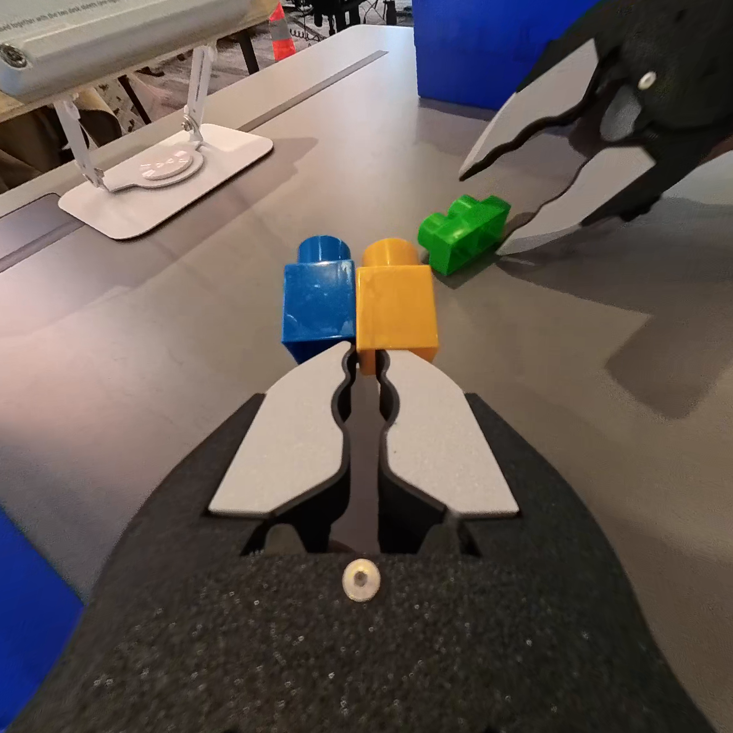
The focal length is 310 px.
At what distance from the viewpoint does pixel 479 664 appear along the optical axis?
4.1 centimetres

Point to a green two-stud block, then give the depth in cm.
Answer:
(462, 234), 21.7 cm

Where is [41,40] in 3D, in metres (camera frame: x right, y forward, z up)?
(-0.205, 0.194, 0.206)

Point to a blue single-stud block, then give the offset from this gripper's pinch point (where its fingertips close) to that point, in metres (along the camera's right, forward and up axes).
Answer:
(319, 305), offset (-0.019, -0.015, 0.016)

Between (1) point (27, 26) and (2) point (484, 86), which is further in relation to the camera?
(2) point (484, 86)

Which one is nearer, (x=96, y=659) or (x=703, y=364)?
(x=96, y=659)

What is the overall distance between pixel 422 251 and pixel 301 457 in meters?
0.227

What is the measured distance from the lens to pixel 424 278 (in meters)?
0.126

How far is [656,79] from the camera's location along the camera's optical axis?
0.510 feet

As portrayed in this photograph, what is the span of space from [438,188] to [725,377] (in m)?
0.262

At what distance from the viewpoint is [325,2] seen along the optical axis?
217.1 cm

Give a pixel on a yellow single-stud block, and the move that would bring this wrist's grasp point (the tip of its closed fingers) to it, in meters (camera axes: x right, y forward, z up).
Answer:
(396, 311), offset (0.013, -0.023, 0.012)

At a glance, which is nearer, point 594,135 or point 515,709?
point 515,709

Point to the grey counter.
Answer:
(496,357)

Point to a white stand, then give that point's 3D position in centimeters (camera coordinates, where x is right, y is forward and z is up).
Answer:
[166, 186], at (-23.1, 35.6, 20.8)

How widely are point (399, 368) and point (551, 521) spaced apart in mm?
60

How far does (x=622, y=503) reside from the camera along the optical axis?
149 mm

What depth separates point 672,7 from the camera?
0.478 ft

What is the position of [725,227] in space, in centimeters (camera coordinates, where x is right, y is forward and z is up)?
(27.9, 23.9, 10.8)

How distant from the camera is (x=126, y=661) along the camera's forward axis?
0.134ft

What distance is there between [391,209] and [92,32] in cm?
24.0

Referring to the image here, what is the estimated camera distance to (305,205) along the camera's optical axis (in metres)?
0.313
